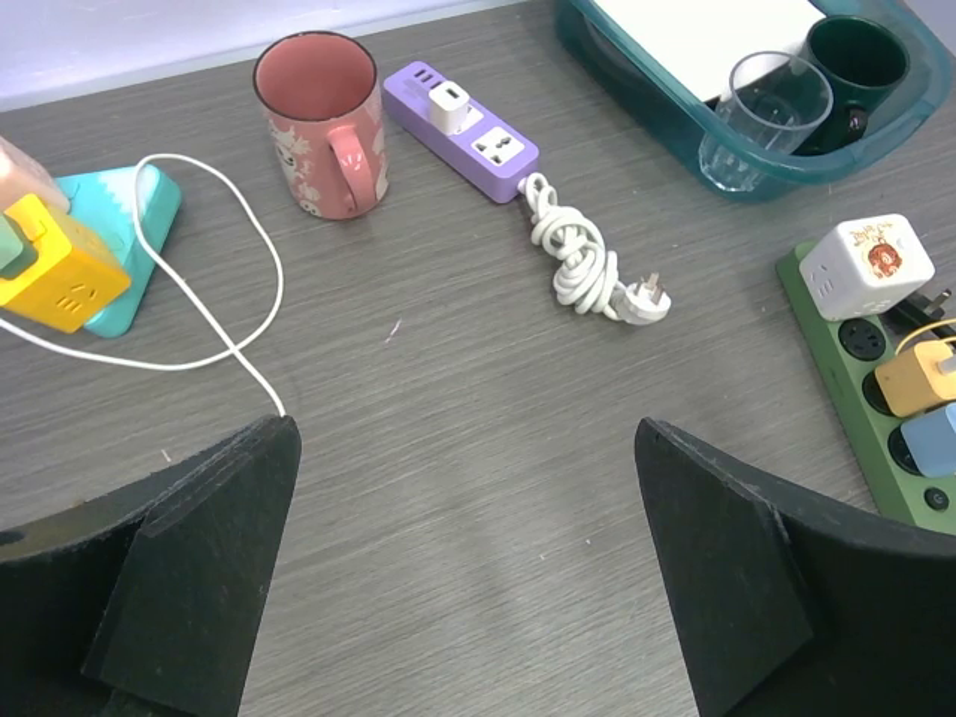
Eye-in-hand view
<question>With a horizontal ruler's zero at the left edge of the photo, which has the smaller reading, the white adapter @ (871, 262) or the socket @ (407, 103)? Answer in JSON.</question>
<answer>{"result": "the socket"}</answer>
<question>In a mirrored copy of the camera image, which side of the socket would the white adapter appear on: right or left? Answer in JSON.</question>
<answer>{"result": "left"}</answer>
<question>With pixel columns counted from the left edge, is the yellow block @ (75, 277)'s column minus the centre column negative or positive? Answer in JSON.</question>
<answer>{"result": "negative"}</answer>
